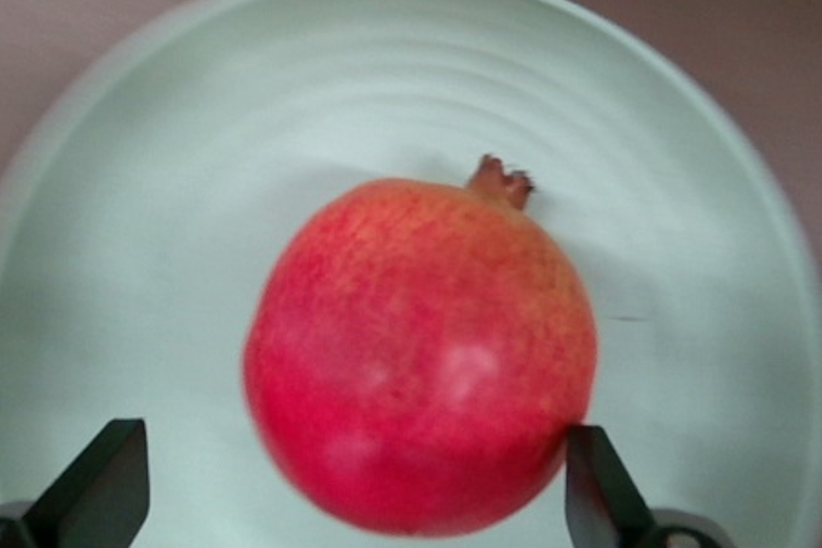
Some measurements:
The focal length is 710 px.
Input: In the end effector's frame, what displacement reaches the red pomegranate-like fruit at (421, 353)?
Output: I'd say 1 cm to the right, 3 cm up and 3 cm back.
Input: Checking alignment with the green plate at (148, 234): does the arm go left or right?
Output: Going by the photo, left.
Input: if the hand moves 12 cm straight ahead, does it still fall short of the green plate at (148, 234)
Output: No
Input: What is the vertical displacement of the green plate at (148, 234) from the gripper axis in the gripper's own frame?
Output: 4 cm up in the tool frame.
